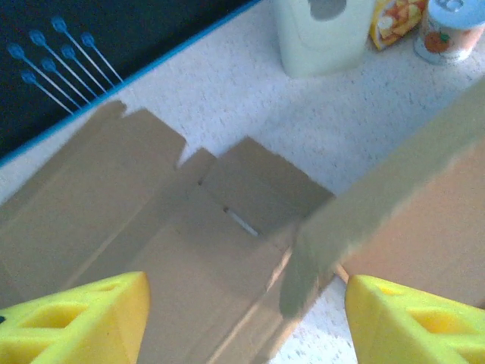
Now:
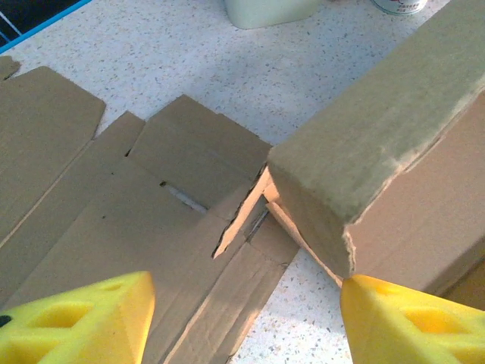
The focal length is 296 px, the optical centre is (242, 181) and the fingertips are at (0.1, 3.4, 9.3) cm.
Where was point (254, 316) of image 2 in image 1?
[288, 325]
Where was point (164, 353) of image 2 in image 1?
[215, 348]
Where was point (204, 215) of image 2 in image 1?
[257, 239]
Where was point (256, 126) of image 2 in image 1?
[300, 162]
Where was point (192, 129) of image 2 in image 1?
[251, 166]
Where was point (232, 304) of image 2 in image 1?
[273, 314]
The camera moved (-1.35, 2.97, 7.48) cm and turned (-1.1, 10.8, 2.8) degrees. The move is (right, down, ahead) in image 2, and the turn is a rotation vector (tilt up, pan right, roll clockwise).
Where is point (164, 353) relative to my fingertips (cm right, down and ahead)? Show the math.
Same point in image 1: (215, 348)
Lens distortion: small
Corrected for the turn = (215, 348) rotated by (1.1, -10.8, -2.8) degrees = (166, 348)
Parallax in y = 348 - 353 = -5 px, too small to triangulate
Estimated depth ~ 26.6 cm
Right of the camera ~ -7.1 cm
Down from the camera ~ 15.6 cm
Offset = (right, down, depth) - fingertips = (-7.1, 15.6, 26.6) - (0.1, 3.4, 9.3) = (-7.2, 12.2, 17.3) cm
Between the fingers? no
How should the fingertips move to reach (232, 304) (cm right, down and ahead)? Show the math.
Same point in image 1: (273, 314)
Lens distortion: small, but the shift is too small to rely on once the turn is undone
Estimated depth ~ 27.6 cm
Right of the camera = (x - centre x) * depth / focal length = (232 - 242) * 27.6 / 296 = -0.9 cm
Down from the camera = (y - centre y) * depth / focal length = (304 - 181) * 27.6 / 296 = 11.5 cm
Offset = (right, down, depth) - fingertips = (-0.9, 11.5, 27.6) - (0.1, 3.4, 9.3) = (-1.0, 8.1, 18.3) cm
Between the fingers? no
